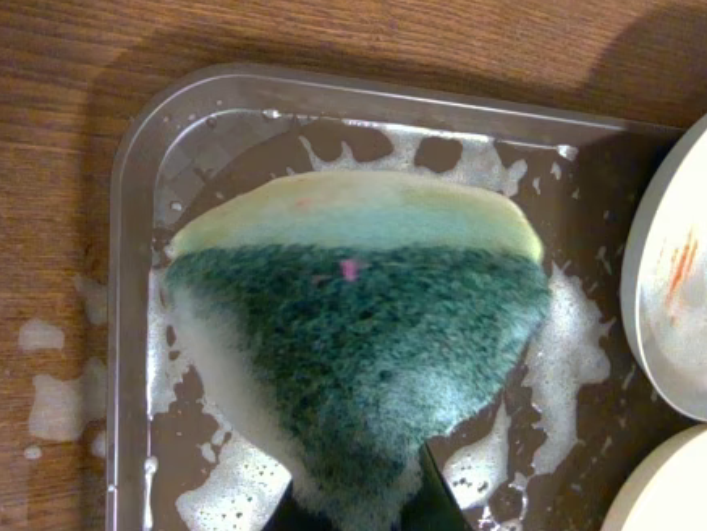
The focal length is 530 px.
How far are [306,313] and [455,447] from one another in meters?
0.202

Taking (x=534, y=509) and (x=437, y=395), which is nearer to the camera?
(x=437, y=395)

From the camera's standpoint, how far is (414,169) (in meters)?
0.228

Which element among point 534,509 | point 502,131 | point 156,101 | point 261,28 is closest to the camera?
point 156,101

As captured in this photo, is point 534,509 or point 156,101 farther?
point 534,509

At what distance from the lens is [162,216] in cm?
20.1

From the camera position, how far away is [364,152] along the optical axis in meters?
0.220

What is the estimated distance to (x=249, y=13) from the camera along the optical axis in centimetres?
20.2

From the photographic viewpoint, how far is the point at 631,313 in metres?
0.250

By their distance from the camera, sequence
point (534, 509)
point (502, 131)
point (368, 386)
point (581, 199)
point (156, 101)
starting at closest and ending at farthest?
point (368, 386) < point (156, 101) < point (502, 131) < point (581, 199) < point (534, 509)

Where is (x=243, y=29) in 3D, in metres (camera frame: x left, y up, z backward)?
(0.042, 0.091, -0.202)

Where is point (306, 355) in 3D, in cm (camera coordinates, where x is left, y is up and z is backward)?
(0.7, -1.3, -7.9)

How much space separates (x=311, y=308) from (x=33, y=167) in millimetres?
159

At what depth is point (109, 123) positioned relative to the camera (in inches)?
7.64

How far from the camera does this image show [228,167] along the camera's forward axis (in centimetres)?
20.5

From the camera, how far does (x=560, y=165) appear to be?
0.817 feet

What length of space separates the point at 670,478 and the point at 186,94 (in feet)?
1.073

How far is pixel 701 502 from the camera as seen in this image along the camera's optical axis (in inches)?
12.42

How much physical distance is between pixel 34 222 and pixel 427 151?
0.510 ft

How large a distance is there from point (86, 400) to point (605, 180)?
0.833 feet

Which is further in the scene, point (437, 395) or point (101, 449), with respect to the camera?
point (101, 449)

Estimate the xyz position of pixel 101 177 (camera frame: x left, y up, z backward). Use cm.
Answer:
(9.3, 3.3, -19.6)
